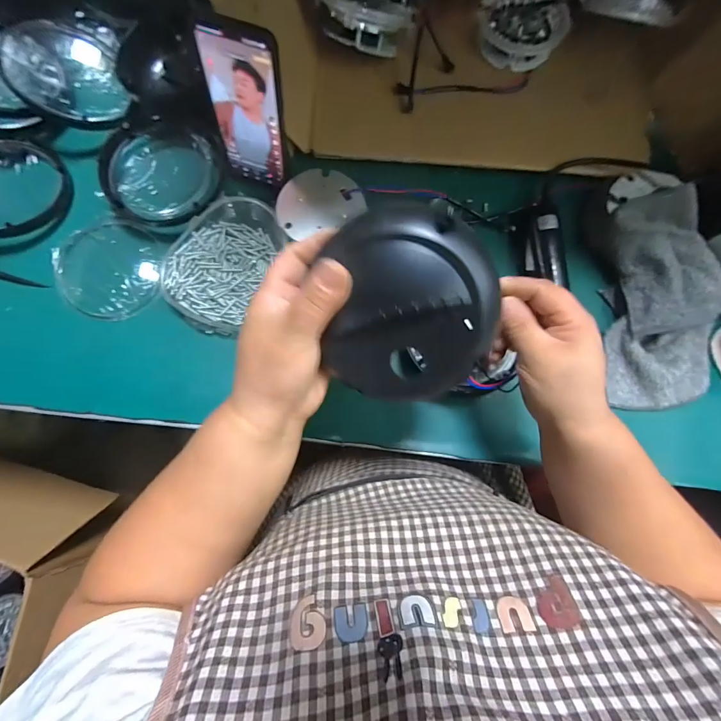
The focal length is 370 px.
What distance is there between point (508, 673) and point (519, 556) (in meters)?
0.072

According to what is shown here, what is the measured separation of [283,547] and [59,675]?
13.9 cm

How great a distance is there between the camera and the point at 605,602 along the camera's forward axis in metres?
0.222

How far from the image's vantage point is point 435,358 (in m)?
0.243

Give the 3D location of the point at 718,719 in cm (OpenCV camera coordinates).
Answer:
(16.5, 16.5, 17.1)

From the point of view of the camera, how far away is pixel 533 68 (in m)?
0.493

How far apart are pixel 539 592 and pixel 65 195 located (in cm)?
62.9

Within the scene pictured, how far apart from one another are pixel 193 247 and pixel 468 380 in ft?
1.113

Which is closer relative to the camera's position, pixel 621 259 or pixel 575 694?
pixel 575 694

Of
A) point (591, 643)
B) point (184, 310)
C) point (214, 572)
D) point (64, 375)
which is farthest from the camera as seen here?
point (64, 375)

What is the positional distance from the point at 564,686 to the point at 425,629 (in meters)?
0.073

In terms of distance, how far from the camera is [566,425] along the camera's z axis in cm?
28.5

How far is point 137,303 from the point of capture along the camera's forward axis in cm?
42.4

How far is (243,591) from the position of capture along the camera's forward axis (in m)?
0.234

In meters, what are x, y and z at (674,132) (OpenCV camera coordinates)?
(0.395, -0.286, 0.467)

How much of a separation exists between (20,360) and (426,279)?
0.573 metres

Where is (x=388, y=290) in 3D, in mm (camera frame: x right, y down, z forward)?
(17, -42, 223)

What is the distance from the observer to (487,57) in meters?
0.493

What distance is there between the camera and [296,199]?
0.426 meters

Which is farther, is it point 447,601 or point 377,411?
point 377,411

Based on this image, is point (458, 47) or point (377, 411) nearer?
point (377, 411)

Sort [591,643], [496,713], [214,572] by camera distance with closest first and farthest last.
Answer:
[496,713] → [591,643] → [214,572]

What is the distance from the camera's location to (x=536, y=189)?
0.455 meters
